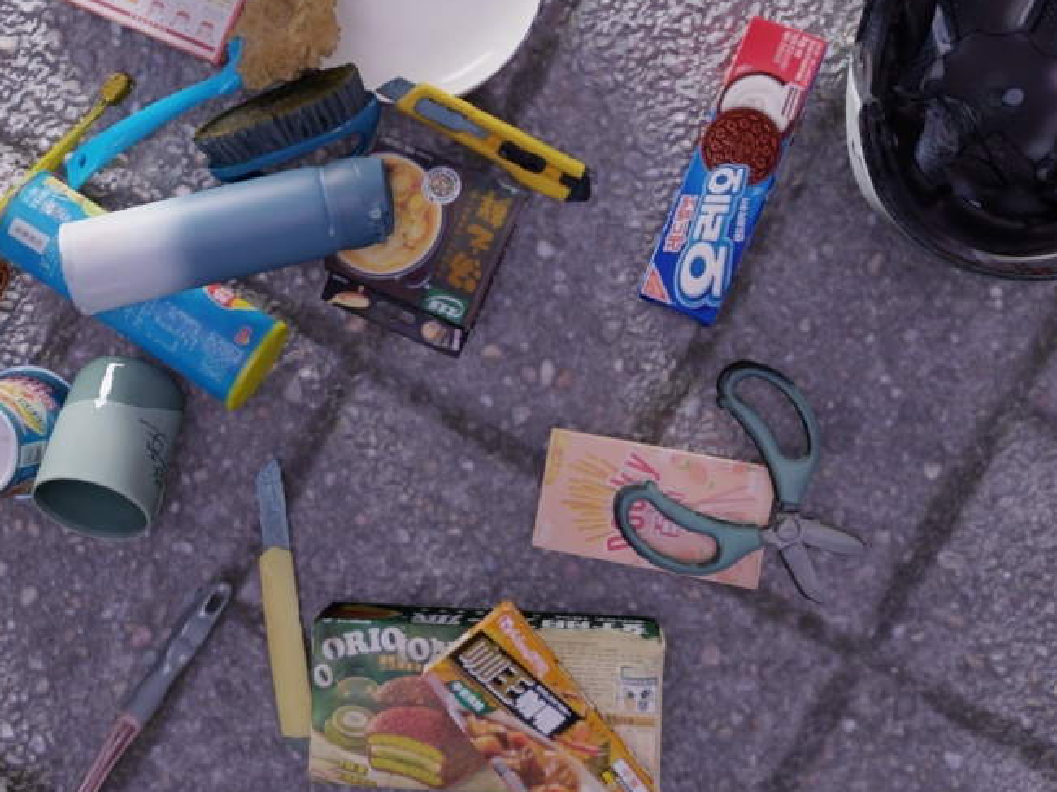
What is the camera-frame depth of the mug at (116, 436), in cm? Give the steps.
Opposite edges: (145, 360), (81, 533)
Physical size parallel to the image plane ≈ 12.9 cm
Apparent size = √((145 − 81)² + (533 − 360)²) = 184 px
Focal length ≈ 1490 px
Depth = focal length × physical size ÷ apparent size = 1490 × 12.9 ÷ 184 = 104.5 cm
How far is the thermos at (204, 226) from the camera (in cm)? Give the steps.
Opposite edges: (62, 273), (390, 194)
Physical size parallel to the image plane ≈ 22.4 cm
Apparent size = √((390 − 62)² + (273 − 194)²) = 337 px
Depth = focal length × physical size ÷ apparent size = 1490 × 22.4 ÷ 337 = 99.0 cm
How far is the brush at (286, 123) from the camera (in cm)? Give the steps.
Opposite edges: (195, 143), (379, 103)
Physical size parallel to the image plane ≈ 13.1 cm
Apparent size = √((379 − 195)² + (143 − 103)²) = 188 px
Depth = focal length × physical size ÷ apparent size = 1490 × 13.1 ÷ 188 = 103.8 cm
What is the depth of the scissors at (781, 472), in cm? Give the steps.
Opposite edges: (801, 390), (650, 564)
Physical size parallel to the image plane ≈ 15.5 cm
Apparent size = √((801 − 650)² + (564 − 390)²) = 230 px
Depth = focal length × physical size ÷ apparent size = 1490 × 15.5 ÷ 230 = 100.4 cm
